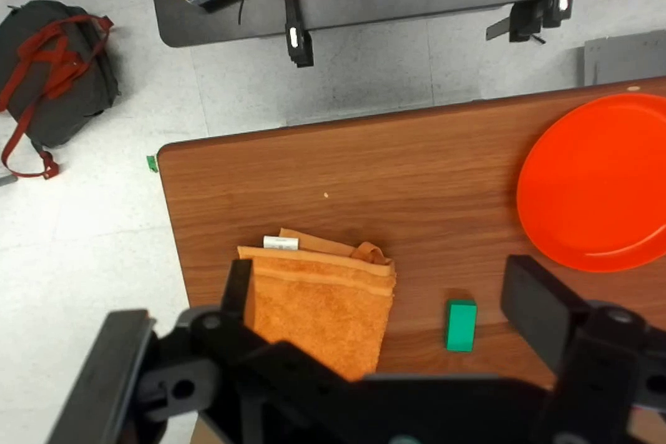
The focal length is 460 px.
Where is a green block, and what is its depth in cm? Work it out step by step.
Position in the image: (460, 325)
Opposite edges: (444, 325), (475, 326)
Size in the image = sqrt((475 - 444)**2 + (326 - 325)**2) = 31 px
True size ~ 3.5 cm
Distance from the camera = focal length * true size / size in the image = 460 * 3.5 / 31 = 51.9 cm
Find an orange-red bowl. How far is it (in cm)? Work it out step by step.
Position in the image: (610, 182)
Opposite edges: (606, 96), (606, 272)
Size in the image = 272 - 96 = 176 px
True size ~ 18.7 cm
Distance from the camera = focal length * true size / size in the image = 460 * 18.7 / 176 = 48.9 cm
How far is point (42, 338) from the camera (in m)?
1.584
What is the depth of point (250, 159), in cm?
51.8
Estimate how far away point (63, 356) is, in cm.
159.6
